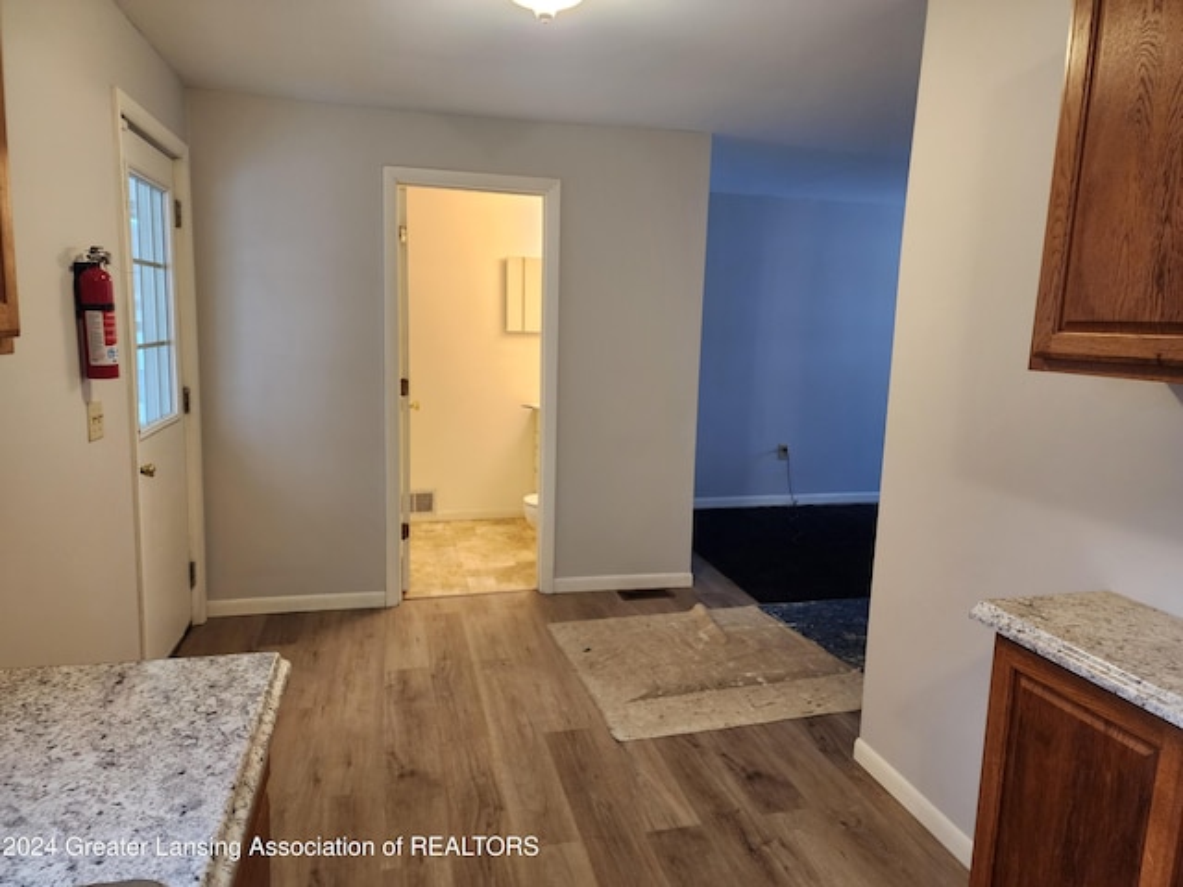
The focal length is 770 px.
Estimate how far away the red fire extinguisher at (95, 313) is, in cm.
208.8
